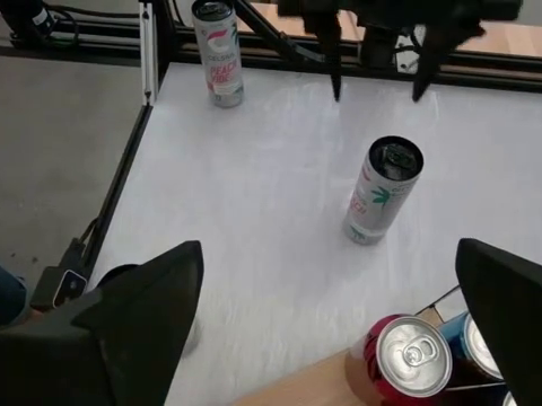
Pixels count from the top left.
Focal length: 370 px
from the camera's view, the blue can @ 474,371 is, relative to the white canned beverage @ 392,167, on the right.
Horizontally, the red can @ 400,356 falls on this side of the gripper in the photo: right
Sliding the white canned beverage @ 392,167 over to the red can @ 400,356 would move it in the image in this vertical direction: down.
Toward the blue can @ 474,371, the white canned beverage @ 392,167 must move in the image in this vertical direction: down.
